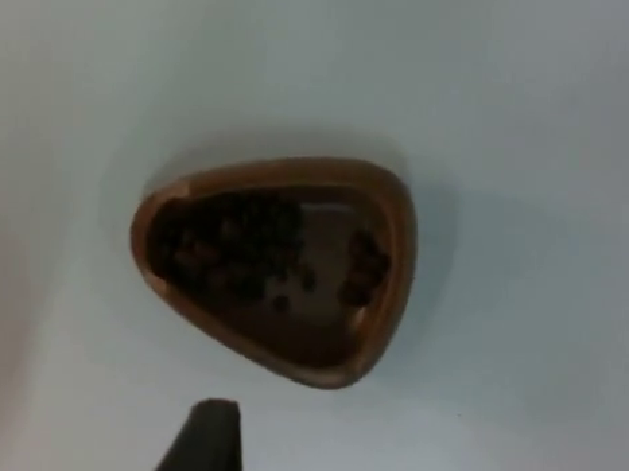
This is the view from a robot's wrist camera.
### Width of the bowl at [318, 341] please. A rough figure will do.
9 centimetres

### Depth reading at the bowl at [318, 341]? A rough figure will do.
28 centimetres

